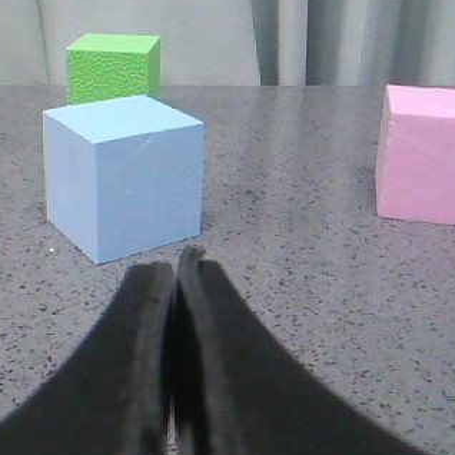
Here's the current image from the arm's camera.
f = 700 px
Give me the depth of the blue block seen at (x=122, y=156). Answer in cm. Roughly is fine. 32
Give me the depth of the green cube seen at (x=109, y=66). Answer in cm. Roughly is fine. 50
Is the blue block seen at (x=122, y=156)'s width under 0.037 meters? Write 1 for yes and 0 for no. 0
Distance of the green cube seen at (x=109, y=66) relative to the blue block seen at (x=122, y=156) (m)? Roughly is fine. 0.19
